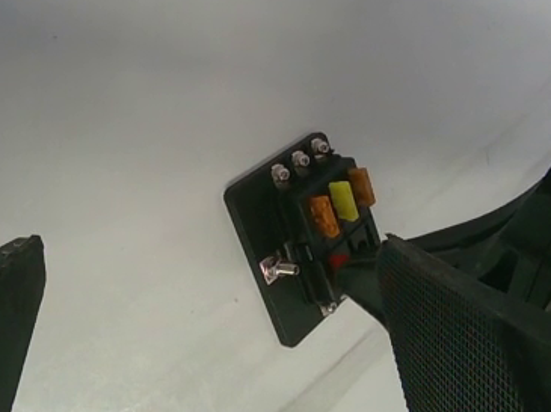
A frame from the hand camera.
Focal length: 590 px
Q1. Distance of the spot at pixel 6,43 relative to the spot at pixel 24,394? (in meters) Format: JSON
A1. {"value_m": 0.124}

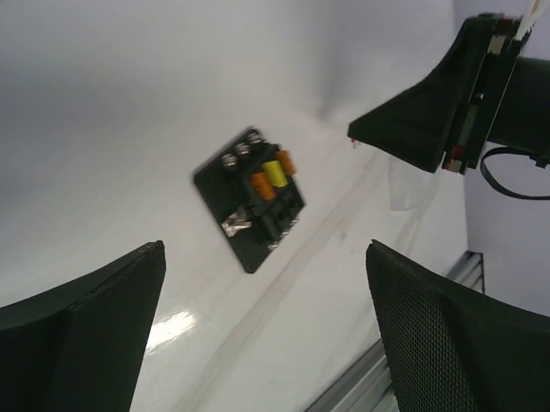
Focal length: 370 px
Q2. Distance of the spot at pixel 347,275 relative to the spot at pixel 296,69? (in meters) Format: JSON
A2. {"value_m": 0.202}

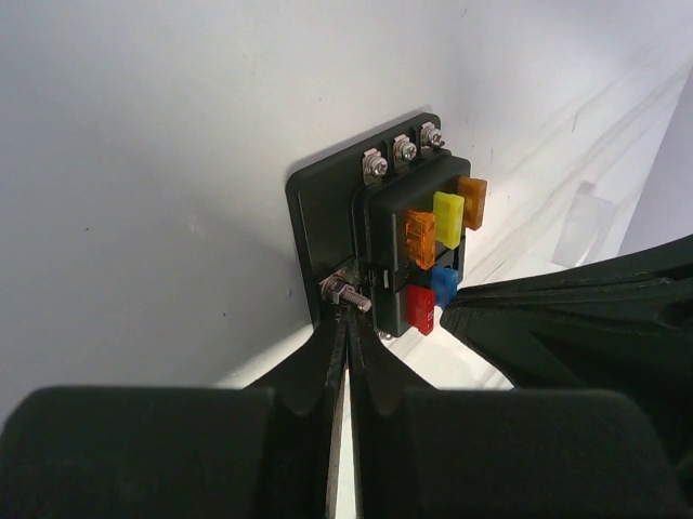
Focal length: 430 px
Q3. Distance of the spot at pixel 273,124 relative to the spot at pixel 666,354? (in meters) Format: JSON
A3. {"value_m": 0.115}

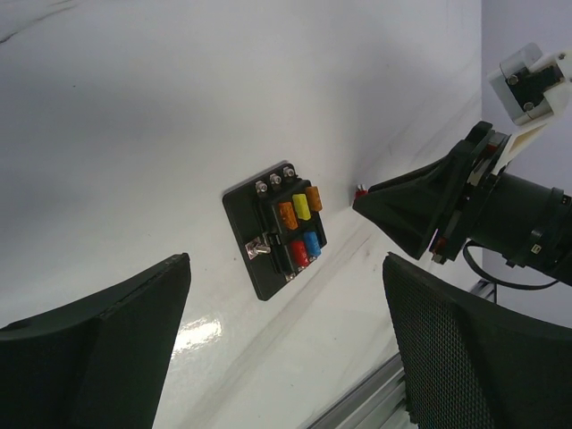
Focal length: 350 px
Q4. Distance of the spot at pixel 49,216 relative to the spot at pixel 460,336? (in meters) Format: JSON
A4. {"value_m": 0.174}

